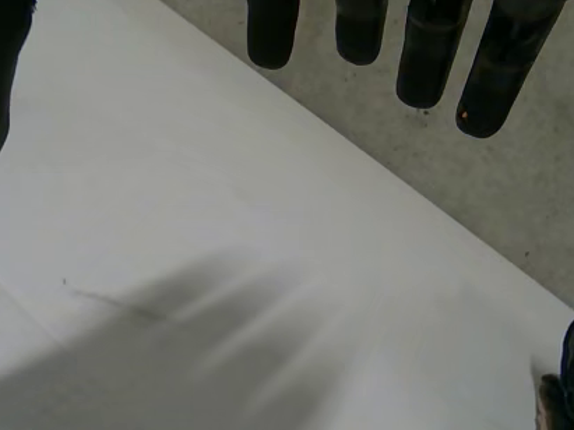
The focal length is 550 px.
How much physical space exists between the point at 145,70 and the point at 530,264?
46.2 cm

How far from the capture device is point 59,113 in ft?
1.038

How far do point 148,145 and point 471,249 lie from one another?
373 millimetres

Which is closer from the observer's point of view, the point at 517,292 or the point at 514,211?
the point at 517,292

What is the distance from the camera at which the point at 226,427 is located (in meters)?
0.190

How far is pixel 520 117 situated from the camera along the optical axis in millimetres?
615

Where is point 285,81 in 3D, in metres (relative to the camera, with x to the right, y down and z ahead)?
(-0.003, -0.168, 0.713)

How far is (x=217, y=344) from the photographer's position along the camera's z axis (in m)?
0.226

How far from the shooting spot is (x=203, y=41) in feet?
2.275

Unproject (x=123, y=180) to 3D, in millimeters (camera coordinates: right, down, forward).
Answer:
(-88, -18, 295)

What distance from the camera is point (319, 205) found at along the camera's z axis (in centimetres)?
42.4

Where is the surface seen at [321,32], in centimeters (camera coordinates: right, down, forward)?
(4.1, -21.9, 68.5)

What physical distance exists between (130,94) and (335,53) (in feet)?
1.136

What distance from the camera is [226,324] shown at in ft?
0.788

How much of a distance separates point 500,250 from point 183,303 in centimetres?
50.0

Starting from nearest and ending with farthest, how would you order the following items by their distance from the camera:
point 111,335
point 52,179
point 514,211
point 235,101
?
point 111,335 < point 52,179 < point 235,101 < point 514,211

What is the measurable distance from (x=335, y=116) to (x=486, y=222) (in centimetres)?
21.8

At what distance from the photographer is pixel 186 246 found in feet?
0.902

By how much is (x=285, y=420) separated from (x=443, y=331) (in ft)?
0.599

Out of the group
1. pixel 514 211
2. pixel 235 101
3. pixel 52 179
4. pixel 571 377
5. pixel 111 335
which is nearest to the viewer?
pixel 111 335

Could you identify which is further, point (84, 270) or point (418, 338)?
point (418, 338)

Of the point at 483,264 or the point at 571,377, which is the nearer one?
the point at 571,377

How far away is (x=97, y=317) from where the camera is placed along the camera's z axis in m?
0.200
